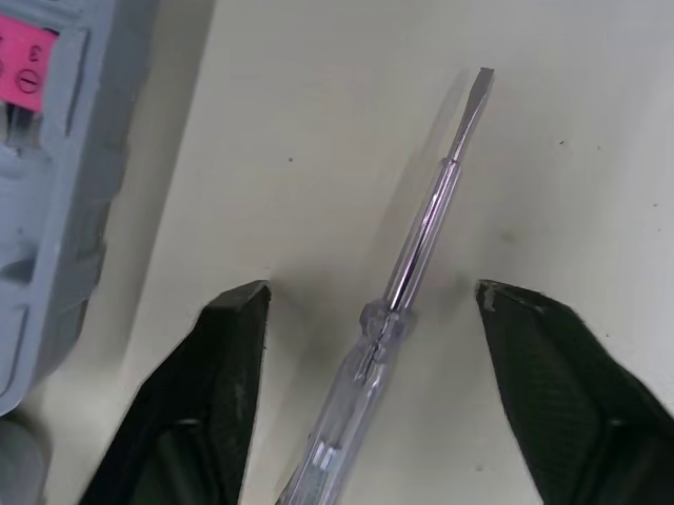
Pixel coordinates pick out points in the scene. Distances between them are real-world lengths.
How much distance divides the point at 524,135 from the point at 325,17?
0.180ft

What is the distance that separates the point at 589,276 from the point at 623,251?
0.035 ft

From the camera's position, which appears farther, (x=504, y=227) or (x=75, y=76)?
(x=504, y=227)

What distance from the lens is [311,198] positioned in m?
0.101

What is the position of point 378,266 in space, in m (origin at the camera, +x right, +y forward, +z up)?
(0.010, 0.102, -0.004)

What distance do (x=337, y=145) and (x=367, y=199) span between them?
15 millimetres

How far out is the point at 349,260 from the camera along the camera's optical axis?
102mm

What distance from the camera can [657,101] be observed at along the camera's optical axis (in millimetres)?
100

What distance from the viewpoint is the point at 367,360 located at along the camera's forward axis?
104 mm

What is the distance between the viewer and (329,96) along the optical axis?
99 mm

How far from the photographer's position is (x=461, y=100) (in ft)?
0.323

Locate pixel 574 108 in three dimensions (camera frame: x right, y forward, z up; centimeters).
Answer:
(5.7, 9.9, 3.4)

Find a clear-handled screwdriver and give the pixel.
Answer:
(416, 254)

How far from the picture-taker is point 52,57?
7.8cm

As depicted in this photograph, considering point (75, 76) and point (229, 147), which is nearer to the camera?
point (75, 76)

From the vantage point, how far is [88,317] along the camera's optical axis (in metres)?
0.104

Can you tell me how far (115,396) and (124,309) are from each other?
2.3 centimetres
